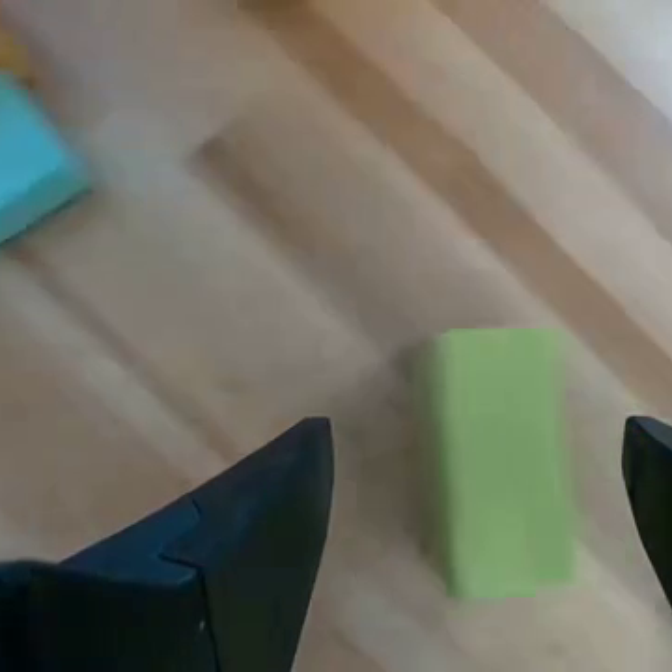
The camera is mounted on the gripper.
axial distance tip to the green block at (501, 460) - 2.4cm
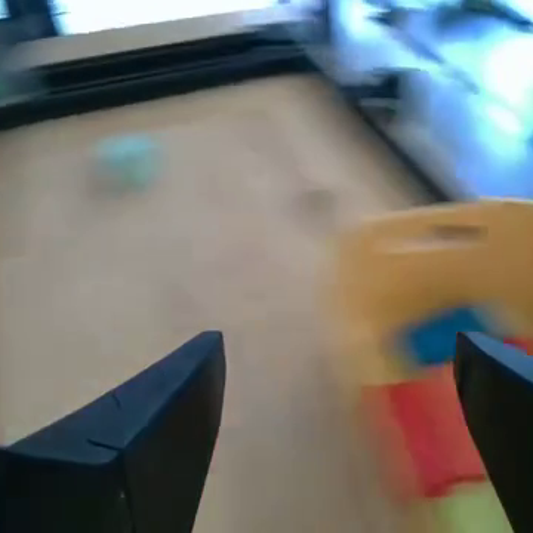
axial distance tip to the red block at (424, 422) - 10.5cm
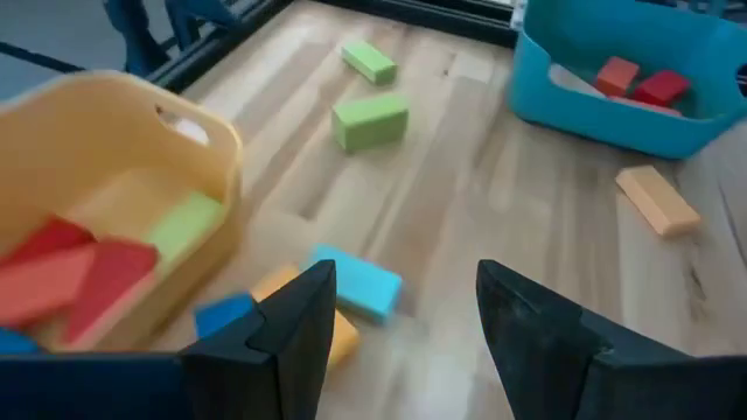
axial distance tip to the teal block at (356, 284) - 11.0cm
